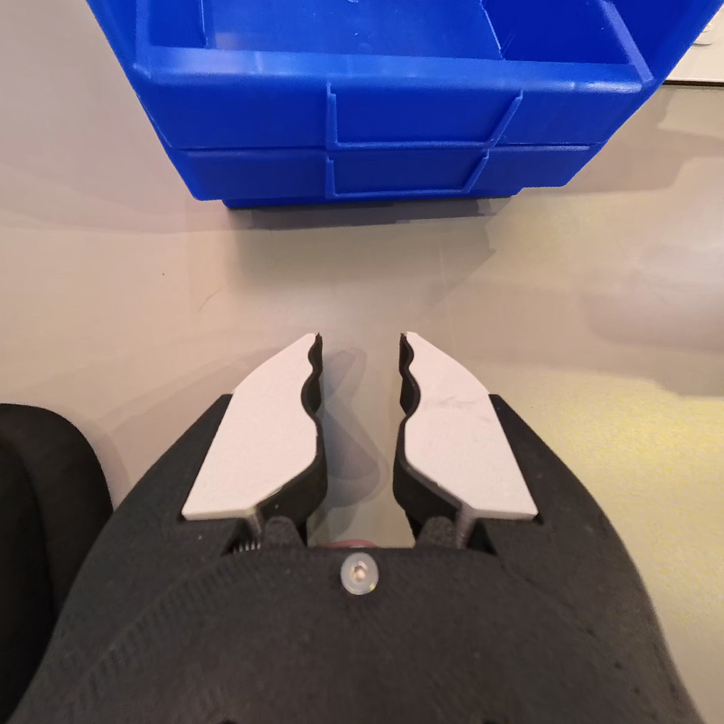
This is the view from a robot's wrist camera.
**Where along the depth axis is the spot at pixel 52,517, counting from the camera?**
10.9 cm

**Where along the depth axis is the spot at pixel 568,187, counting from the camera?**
21.5 cm

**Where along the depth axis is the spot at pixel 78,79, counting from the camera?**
18.6 cm

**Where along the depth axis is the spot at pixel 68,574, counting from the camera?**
10.6 cm

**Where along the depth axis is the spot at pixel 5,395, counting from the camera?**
13.5 cm

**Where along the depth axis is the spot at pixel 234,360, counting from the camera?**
15.2 cm

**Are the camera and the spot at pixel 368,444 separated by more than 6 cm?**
yes

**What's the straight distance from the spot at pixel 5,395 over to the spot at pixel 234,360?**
9.7 cm

